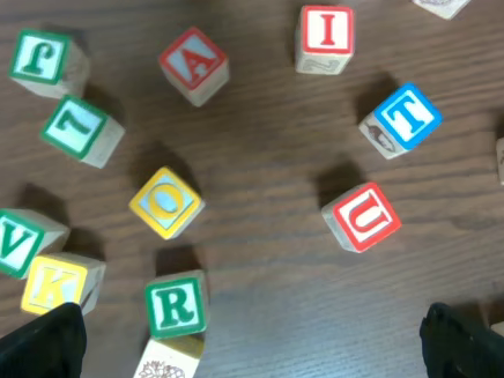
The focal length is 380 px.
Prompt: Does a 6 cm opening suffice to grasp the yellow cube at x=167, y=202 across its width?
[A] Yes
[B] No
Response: A

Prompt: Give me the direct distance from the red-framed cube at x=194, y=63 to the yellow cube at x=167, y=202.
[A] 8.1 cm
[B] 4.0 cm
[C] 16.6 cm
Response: A

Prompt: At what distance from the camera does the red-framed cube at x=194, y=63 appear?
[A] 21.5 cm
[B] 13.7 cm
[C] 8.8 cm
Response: A

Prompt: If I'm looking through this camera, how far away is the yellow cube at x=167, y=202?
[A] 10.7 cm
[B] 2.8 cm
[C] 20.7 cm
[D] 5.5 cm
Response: C

